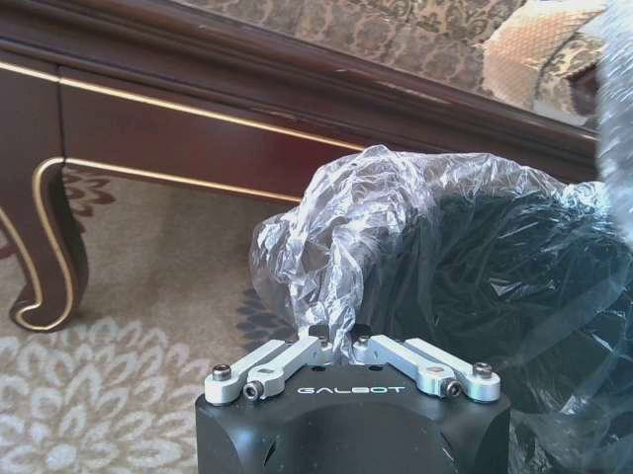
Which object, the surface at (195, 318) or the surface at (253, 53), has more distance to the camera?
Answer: The surface at (195, 318)
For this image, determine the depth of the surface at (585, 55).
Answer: 1.673 m
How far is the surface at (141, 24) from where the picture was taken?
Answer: 0.349 m
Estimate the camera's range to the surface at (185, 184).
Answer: 0.484 m
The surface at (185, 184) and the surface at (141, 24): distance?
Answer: 0.184 m
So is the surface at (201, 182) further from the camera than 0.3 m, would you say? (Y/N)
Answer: Y
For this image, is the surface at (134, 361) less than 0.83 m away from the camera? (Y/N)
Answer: Y
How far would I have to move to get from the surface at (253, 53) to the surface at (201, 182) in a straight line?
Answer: 0.175 m
